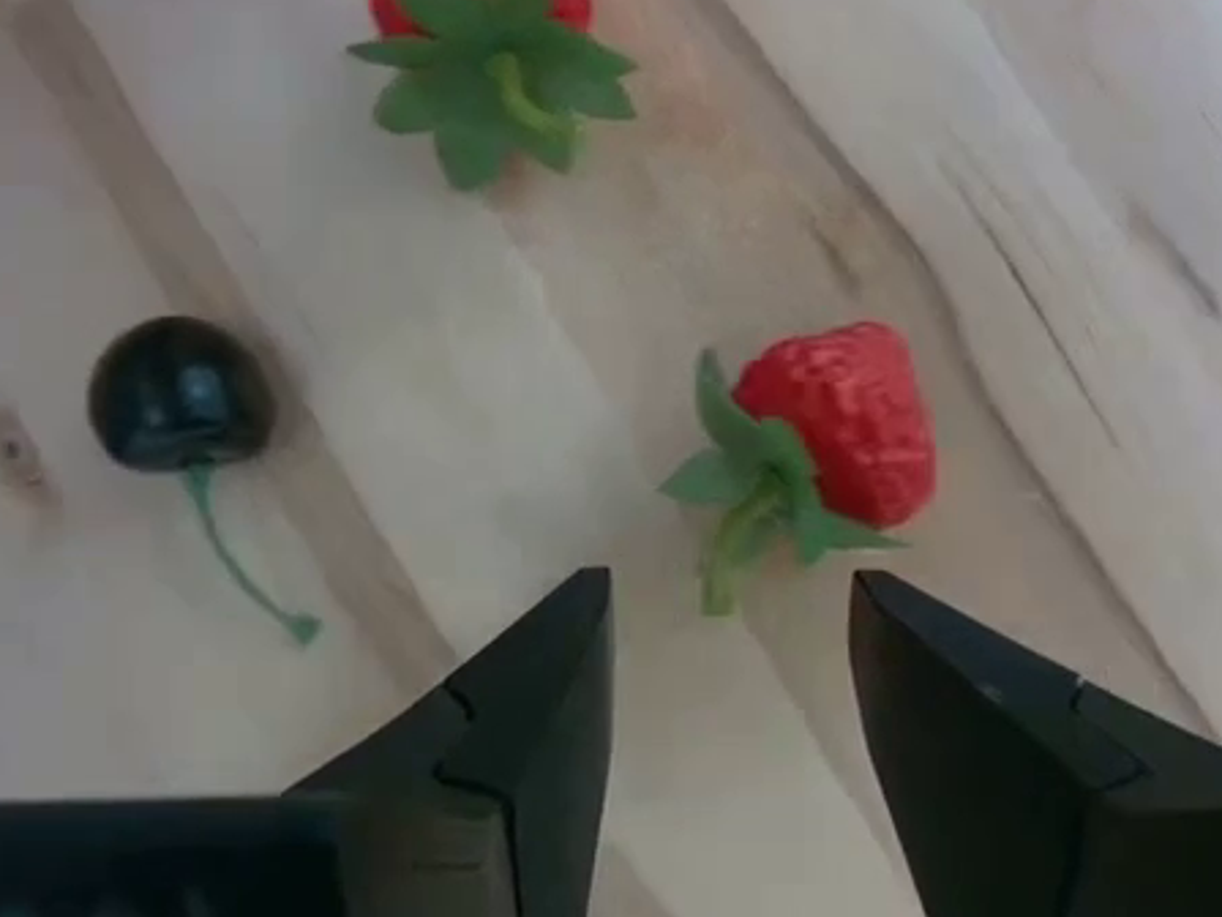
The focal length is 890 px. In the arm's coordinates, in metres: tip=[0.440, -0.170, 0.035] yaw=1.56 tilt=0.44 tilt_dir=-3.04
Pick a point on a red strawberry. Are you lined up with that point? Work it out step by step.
Red strawberry: at (830, 424)
Spot straight below the gripper: (745, 585)
Offset right in the image ≈ 0.011 m
Offset up in the image ≈ 0.024 m
Image right, in the arm's axes = (cos(yaw), sin(yaw)) = (cos(1.56), sin(1.56)) = (0.011, 1.000)
Image up, in the arm's axes = (-sin(yaw), cos(yaw)) = (-1.000, 0.011)
Move = offset right × image right + offset up × image up = 0.011 × (0.011, 1.000) + 0.024 × (-1.000, 0.011) = (-0.024, 0.011) m
New position = tip + move = (0.440, -0.170) + (-0.024, 0.011) = (0.416, -0.159) m
Length of the move = √((-0.024)² + 0.011²) = 0.026 m
Lined up (within 0.02 m)? 0.026 ≥ 0.02, so no
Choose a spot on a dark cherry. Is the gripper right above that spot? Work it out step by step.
Dark cherry: at (181, 399)
Spot straight below the gripper: (745, 585)
Offset right in the image ≈ -0.085 m
Offset up in the image ≈ 0.029 m
Image right, in the arm's axes = (cos(yaw), sin(yaw)) = (cos(1.56), sin(1.56)) = (0.011, 1.000)
Image up, in the arm's axes = (-sin(yaw), cos(yaw)) = (-1.000, 0.011)
Move = offset right × image right + offset up × image up = -0.085 × (0.011, 1.000) + 0.029 × (-1.000, 0.011) = (-0.030, -0.085) m
New position = tip + move = (0.440, -0.170) + (-0.030, -0.085) = (0.410, -0.255) m
Length of the move = √((-0.030)² + (-0.085)²) = 0.090 m
Lined up (within 0.02 m)? 0.090 ≥ 0.02, so no
